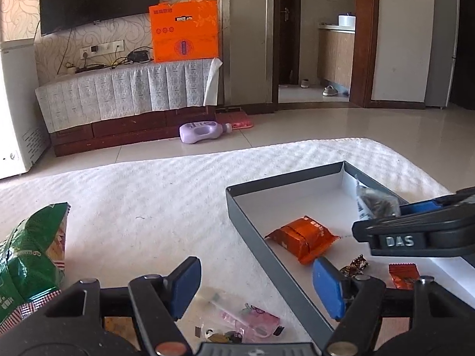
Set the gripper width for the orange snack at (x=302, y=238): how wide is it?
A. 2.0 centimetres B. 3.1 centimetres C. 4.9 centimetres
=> C
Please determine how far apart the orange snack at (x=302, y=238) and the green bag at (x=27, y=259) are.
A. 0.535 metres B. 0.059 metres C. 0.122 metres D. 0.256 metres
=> D
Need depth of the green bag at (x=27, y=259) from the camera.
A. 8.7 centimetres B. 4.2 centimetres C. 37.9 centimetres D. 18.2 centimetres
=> D
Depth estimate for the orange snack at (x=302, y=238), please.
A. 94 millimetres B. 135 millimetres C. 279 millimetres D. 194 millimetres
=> C
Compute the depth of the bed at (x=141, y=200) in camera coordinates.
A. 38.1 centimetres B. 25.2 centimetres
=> A
